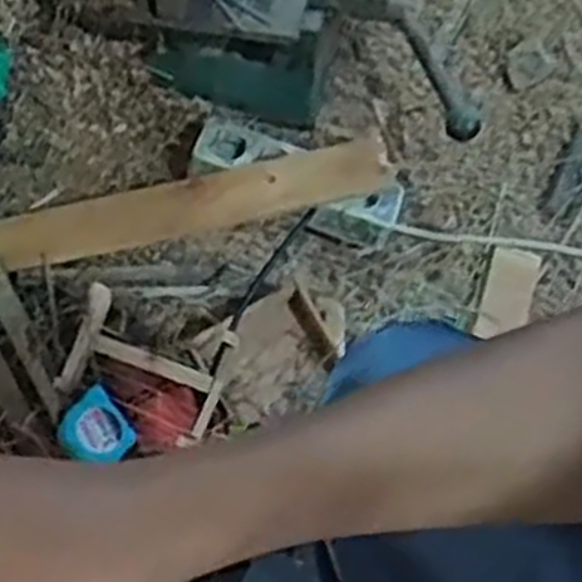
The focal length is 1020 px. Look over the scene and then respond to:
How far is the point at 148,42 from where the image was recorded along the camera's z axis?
0.997 meters

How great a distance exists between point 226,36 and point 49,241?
248 millimetres

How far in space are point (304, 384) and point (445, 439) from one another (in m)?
0.588

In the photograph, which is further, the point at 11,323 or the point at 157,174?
the point at 157,174

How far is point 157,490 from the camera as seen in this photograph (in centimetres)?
28.6

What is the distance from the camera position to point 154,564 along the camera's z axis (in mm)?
271

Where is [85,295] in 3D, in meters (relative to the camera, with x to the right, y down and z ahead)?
(-0.174, 0.003, 0.858)

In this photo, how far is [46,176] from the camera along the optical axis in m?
1.003

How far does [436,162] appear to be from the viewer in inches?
42.28

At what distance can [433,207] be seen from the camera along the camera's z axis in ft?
3.457

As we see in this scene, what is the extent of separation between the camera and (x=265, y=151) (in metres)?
0.965

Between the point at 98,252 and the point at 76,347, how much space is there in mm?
97

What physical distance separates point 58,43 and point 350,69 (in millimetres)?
297

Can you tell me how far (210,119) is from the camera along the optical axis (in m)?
1.001

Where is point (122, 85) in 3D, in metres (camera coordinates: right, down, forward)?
(-0.166, -0.201, 1.016)

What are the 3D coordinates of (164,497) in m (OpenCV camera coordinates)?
(-0.036, 0.059, 0.285)

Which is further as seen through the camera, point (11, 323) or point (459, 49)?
point (459, 49)

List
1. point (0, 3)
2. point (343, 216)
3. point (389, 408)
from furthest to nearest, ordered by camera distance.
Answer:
point (0, 3) > point (343, 216) > point (389, 408)

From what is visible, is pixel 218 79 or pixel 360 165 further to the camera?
pixel 218 79

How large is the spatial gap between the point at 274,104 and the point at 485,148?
0.233 metres

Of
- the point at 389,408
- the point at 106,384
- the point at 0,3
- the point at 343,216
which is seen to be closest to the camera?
the point at 389,408

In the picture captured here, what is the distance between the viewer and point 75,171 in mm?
1000

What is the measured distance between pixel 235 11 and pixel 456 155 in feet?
0.936
